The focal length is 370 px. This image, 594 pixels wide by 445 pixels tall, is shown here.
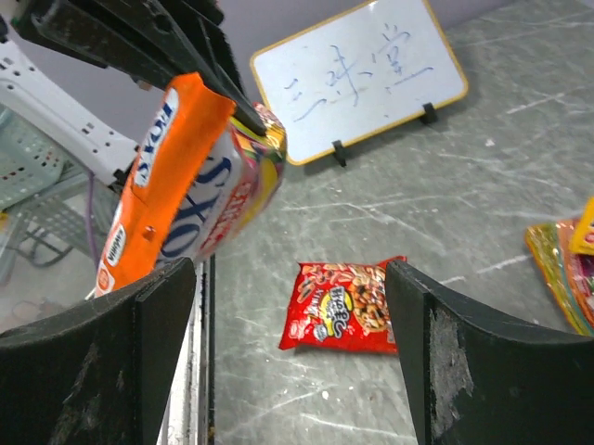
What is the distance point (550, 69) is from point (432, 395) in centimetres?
63.5

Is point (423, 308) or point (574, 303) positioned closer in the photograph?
point (423, 308)

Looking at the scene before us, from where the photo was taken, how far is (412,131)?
0.575 metres

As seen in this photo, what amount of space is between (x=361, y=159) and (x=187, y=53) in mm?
407

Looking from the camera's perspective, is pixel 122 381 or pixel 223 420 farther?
pixel 223 420

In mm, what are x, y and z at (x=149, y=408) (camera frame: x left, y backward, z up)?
(44, -102, -53)

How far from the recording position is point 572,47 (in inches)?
22.17

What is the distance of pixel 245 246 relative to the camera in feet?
1.816

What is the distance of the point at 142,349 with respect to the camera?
0.097 meters

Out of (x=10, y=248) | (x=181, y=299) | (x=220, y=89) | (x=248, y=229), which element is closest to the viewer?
(x=181, y=299)

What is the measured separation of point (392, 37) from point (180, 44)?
47.3 centimetres

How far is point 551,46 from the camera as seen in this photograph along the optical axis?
0.580m

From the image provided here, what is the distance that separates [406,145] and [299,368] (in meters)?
0.360

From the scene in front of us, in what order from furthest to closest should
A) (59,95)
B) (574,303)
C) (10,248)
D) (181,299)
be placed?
(10,248)
(59,95)
(574,303)
(181,299)

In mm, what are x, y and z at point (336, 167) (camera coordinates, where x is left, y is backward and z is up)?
(-52, -585, 84)

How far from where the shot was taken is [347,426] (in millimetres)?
362

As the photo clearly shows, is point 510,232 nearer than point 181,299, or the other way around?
point 181,299

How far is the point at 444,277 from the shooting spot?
41.9 centimetres

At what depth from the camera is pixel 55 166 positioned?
86.1cm

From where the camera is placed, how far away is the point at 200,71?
0.669 ft

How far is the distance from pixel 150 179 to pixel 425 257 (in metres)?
0.367

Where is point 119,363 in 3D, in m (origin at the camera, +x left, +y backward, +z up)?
(0.043, -0.085, -0.034)

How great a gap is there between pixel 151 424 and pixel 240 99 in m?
0.181

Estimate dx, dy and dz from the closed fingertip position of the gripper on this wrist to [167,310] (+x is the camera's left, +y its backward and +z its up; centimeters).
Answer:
(4.0, 3.4, -1.2)

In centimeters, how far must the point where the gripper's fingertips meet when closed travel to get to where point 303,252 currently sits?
36.0

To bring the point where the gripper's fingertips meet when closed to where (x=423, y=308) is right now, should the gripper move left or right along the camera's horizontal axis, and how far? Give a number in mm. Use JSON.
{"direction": "right", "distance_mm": 36}

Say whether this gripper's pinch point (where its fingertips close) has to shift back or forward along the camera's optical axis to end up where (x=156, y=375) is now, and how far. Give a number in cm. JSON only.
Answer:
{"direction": "back", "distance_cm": 4.3}
